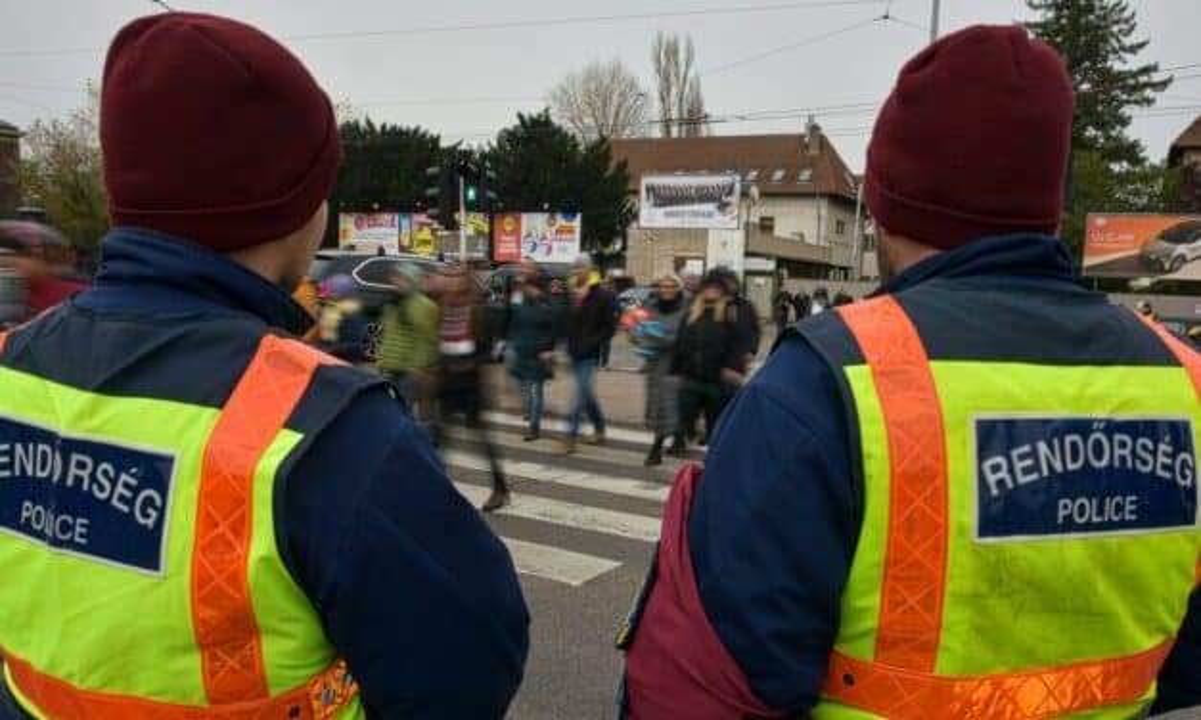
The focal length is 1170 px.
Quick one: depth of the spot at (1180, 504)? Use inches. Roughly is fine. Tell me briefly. I'd say 47 inches.
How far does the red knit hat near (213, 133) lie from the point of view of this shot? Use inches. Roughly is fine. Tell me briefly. Close to 46 inches.
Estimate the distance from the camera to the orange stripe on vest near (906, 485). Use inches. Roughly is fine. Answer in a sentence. The camera is 46 inches from the orange stripe on vest near (906, 485).
